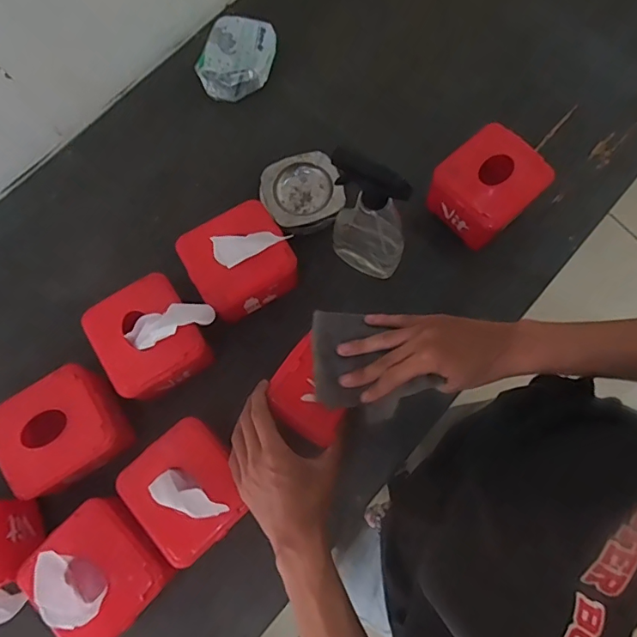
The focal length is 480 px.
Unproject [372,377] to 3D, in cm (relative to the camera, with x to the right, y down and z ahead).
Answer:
(5.6, 6.2, 50.7)

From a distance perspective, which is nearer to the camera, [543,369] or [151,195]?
[543,369]

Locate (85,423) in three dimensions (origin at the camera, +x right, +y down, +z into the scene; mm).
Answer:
(-269, 121, 558)

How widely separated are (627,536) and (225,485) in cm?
40.4

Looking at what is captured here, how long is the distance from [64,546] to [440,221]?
619mm

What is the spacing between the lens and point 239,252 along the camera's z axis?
55.5 cm

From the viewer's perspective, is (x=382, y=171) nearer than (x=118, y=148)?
Yes

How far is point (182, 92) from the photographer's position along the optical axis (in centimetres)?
78.7

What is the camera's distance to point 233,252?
21.90 inches

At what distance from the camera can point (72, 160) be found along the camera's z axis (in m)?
0.737

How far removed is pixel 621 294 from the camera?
1.365 metres

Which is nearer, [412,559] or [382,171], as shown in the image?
[412,559]

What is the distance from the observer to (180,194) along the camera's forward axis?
0.728 m

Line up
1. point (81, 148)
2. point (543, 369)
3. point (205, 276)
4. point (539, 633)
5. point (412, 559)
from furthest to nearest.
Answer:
point (81, 148), point (205, 276), point (543, 369), point (412, 559), point (539, 633)

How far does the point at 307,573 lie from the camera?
431mm

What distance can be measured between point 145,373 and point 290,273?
0.701 feet

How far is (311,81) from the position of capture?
0.784m

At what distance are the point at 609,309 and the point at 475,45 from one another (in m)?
0.864

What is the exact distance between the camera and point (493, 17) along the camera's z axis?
0.822 m

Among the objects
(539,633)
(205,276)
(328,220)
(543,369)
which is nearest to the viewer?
(539,633)

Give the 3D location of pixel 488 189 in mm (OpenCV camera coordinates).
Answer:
(219, -167, 625)

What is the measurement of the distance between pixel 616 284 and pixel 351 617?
1.308 m

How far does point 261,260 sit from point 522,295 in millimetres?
375
